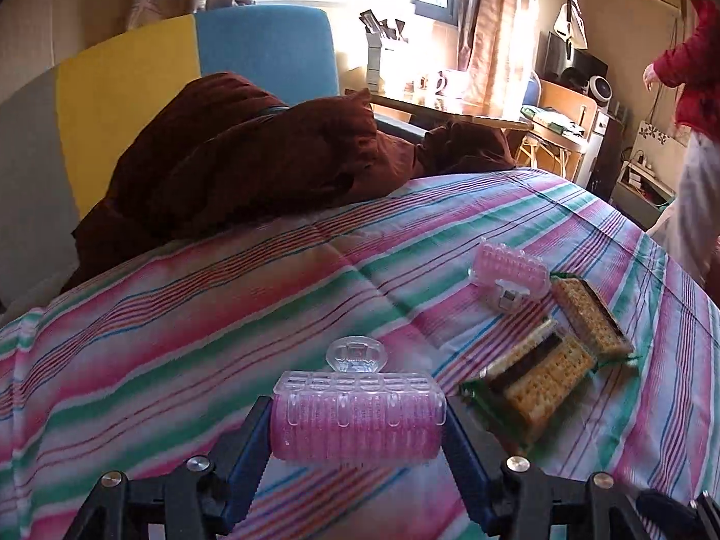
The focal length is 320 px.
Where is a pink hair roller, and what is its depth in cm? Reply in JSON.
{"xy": [327, 418], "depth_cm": 10.5}
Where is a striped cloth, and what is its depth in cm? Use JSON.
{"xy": [131, 374], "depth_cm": 16.5}
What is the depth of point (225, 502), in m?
0.063
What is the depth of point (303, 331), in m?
0.203
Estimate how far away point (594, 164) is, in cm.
156.4
